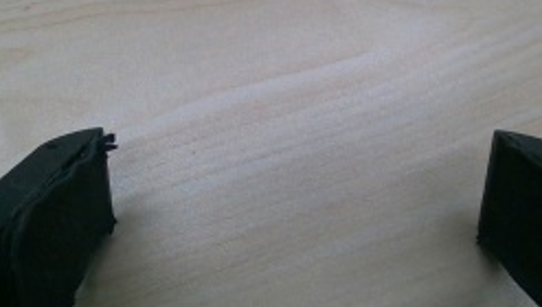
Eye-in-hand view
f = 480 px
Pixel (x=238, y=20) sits 13 centimeters from the camera.
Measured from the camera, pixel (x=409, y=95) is 12 centimeters away.
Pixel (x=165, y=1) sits 13 centimeters from the camera.
